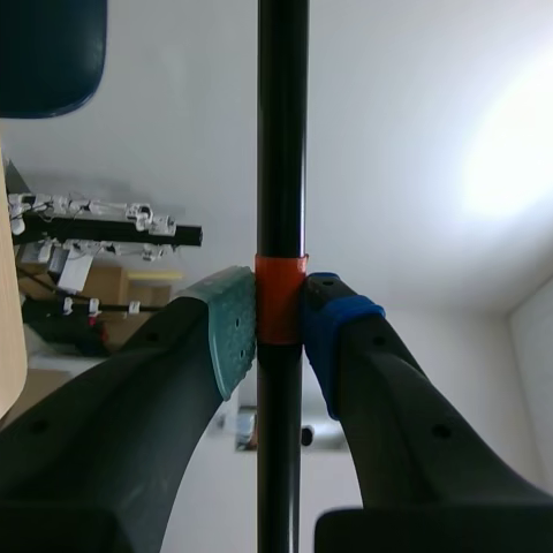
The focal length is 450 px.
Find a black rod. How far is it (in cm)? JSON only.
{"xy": [281, 138], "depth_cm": 10.8}
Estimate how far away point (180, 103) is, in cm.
145.6
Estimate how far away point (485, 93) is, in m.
1.451
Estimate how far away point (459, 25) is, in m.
1.256
